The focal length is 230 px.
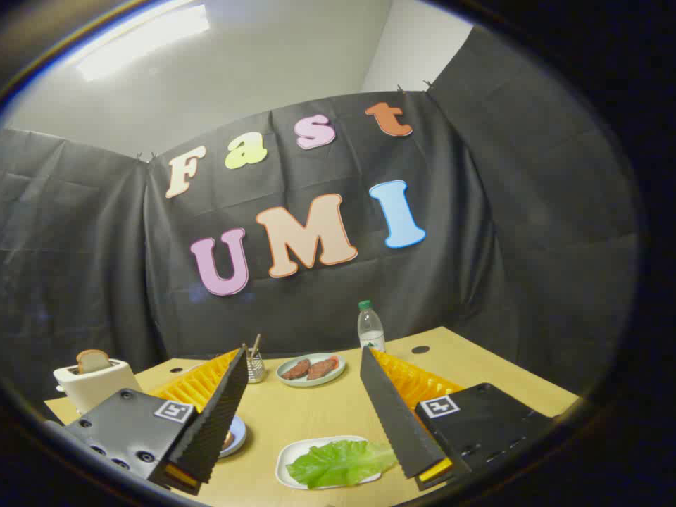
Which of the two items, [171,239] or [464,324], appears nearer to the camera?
[464,324]

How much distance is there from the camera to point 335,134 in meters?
1.046

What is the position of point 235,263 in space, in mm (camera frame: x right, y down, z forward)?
(-466, 48, 982)

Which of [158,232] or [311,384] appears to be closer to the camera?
[311,384]

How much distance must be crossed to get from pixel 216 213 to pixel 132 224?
576 mm

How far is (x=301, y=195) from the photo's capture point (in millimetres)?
1009

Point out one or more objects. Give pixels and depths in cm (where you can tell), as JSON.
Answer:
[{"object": "pale wooden counter", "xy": [315, 412], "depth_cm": 39.2}, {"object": "tray", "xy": [291, 458]}, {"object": "bright light strip", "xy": [143, 42]}, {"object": "black cloth wall", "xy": [62, 232]}]

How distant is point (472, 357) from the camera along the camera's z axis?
485 mm

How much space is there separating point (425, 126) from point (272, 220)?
97.9 centimetres

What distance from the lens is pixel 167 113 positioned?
101.6 centimetres

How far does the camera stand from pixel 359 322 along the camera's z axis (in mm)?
567

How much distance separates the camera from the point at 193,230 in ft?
3.336

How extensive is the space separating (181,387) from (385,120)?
136.9cm

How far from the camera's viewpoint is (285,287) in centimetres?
95.5

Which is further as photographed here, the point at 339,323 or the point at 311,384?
the point at 339,323

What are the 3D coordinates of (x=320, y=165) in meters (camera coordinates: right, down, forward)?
(-0.071, -0.478, 1.025)

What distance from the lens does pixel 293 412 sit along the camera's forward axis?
39.3cm

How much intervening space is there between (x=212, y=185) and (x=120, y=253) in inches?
26.63
